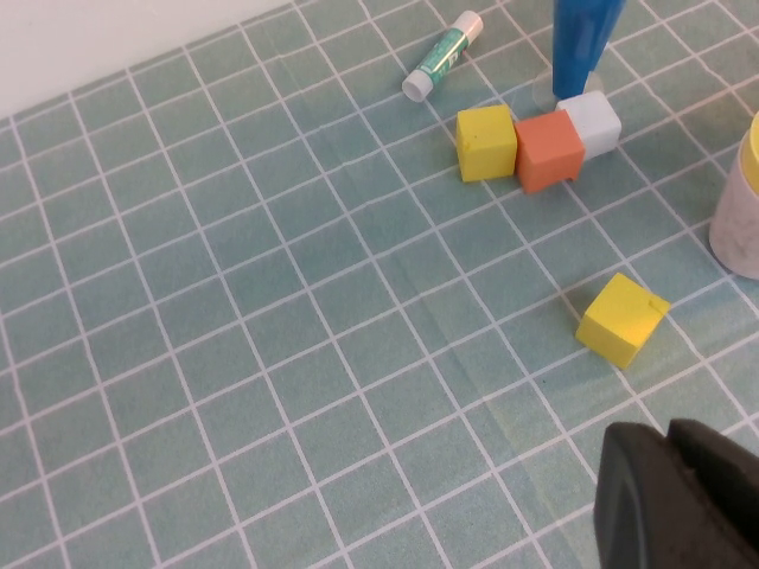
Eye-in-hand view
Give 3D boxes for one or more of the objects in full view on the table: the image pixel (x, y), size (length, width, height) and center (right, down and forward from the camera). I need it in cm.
- yellow cube: [624, 315], [3.9, 3.6, 3.6], [14.3, 2.5, 43.1] cm
- orange cube: [550, 151], [3.9, 3.7, 3.9], [11.1, -8.6, 49.0] cm
- yellow cube: [486, 139], [3.8, 3.6, 3.8], [7.1, -9.4, 49.9] cm
- white cube: [594, 119], [3.5, 3.1, 3.2], [14.4, -10.7, 50.3] cm

